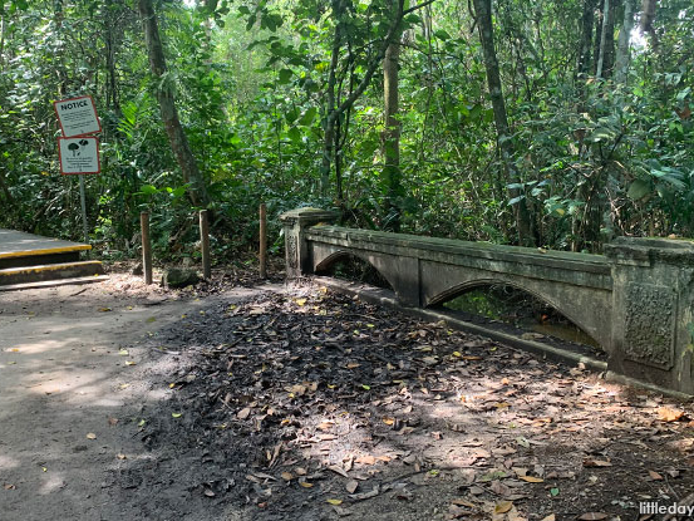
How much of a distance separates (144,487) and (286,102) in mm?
8551

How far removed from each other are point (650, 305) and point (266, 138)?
30.8 ft

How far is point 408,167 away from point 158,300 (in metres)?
4.55

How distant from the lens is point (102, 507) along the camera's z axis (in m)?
3.17

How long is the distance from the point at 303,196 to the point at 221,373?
6078 millimetres

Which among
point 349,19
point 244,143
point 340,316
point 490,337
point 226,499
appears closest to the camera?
point 226,499

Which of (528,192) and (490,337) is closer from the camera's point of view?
(490,337)

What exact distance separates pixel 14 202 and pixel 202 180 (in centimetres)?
730

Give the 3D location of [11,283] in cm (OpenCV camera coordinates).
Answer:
(-522, 35, 903)

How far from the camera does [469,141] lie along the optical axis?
8909 millimetres

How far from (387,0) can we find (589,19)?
3.31 meters

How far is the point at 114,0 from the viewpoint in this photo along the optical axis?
12857 mm

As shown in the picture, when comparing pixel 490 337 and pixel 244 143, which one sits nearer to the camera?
pixel 490 337

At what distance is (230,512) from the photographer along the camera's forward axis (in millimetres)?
3142

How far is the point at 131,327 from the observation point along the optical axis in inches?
265

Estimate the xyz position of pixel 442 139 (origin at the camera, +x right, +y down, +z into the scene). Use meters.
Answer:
(1.59, -2.02, 9.76)

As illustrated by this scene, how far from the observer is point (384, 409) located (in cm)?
430

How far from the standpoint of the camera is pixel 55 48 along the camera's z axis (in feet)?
42.3

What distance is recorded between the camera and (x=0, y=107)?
1436cm

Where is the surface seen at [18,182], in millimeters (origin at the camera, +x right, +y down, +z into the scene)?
(-8487, -2008, 14949)

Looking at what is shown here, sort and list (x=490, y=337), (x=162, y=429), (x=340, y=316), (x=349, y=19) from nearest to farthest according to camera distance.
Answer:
1. (x=162, y=429)
2. (x=490, y=337)
3. (x=340, y=316)
4. (x=349, y=19)

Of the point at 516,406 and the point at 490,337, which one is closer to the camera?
the point at 516,406

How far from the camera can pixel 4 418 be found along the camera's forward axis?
4.25 m
